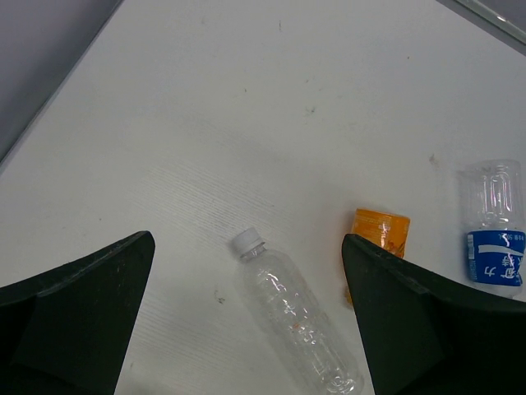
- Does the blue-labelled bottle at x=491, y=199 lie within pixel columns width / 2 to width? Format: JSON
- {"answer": "yes"}
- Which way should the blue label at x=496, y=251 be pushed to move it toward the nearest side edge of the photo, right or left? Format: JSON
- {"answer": "right"}
